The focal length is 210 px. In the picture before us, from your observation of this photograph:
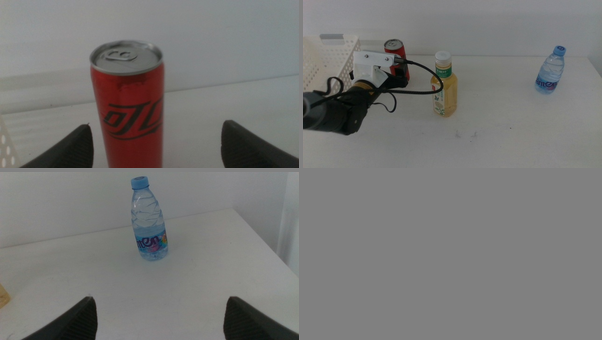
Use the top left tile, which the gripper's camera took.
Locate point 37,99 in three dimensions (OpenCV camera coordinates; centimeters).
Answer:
(-18.5, 2.5, 34.9)

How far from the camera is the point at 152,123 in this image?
8.13 inches

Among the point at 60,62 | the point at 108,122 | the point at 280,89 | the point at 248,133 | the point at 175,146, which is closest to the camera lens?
the point at 248,133

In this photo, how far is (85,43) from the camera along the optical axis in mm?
314

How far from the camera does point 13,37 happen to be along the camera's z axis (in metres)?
0.290

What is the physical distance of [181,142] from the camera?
11.60 inches

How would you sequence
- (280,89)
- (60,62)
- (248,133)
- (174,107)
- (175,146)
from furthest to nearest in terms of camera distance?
(280,89)
(174,107)
(60,62)
(175,146)
(248,133)

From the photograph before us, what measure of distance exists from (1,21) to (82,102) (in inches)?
6.49

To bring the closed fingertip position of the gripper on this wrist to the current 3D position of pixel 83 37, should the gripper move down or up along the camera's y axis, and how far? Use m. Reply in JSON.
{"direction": "up", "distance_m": 0.099}

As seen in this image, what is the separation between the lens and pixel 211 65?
1.246 ft

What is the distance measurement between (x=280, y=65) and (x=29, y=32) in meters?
0.435

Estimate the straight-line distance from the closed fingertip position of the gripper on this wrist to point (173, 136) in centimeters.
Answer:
19.1

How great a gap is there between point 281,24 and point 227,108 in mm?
173

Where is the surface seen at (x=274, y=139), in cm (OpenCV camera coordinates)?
(17.5, 7.9, 30.0)

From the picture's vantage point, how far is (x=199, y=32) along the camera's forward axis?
1.115 feet

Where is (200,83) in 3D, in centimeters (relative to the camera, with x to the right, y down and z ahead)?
(9.5, -0.1, 39.7)

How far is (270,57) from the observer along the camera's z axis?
0.397 metres

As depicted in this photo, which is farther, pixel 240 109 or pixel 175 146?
pixel 240 109

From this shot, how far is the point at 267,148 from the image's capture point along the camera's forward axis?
0.279ft

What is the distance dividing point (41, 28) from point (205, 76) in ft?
0.904

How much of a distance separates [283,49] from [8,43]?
0.454 metres

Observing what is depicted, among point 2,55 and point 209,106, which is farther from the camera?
point 209,106

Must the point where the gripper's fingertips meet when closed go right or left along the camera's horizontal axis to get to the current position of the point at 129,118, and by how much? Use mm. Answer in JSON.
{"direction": "left", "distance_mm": 22}

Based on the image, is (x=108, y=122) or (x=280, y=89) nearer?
(x=108, y=122)

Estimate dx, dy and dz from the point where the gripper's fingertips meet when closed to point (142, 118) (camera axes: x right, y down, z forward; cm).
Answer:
(-1.0, 0.1, 7.8)

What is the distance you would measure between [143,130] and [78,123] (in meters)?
0.163

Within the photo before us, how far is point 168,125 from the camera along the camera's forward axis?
323 millimetres
